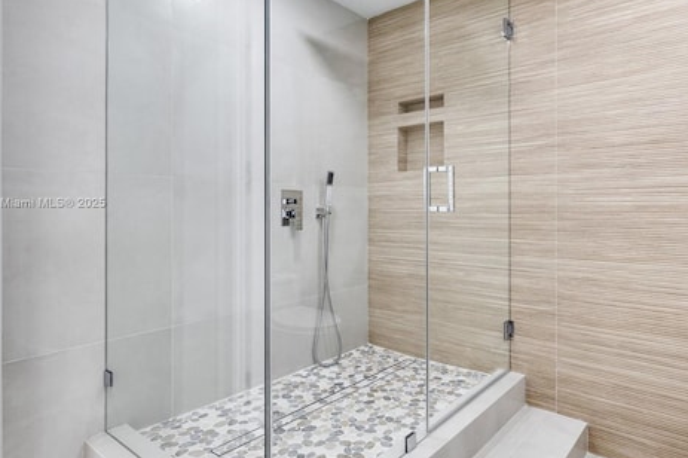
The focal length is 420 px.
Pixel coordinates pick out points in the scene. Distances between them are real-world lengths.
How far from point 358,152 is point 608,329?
4.28 ft

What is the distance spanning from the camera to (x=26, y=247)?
4.50ft

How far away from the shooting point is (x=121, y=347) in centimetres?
152

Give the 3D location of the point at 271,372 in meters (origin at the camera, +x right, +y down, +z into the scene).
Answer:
(-0.18, 0.36, 1.14)

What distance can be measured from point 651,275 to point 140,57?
203cm

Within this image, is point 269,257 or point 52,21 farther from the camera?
point 52,21

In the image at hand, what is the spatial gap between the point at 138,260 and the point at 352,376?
0.79 metres

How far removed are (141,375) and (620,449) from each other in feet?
6.13

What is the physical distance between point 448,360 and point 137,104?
1.49 meters

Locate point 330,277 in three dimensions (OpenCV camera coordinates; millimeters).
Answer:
(-33, 144, 1321)

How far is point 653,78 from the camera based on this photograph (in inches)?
60.2

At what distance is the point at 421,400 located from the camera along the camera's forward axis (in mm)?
1572

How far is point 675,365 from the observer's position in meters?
1.54

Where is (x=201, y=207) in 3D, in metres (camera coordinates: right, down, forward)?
(-0.41, -0.07, 1.31)

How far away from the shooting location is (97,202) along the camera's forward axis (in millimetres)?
1520

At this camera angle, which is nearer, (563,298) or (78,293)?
(78,293)

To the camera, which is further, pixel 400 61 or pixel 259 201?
pixel 400 61

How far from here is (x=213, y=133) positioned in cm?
125

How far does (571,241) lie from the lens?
179 cm

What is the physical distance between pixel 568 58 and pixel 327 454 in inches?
71.6

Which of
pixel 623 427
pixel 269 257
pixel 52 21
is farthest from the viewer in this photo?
pixel 623 427

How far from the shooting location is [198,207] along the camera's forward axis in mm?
1319

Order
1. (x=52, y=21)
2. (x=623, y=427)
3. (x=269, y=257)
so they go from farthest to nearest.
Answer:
(x=623, y=427)
(x=52, y=21)
(x=269, y=257)
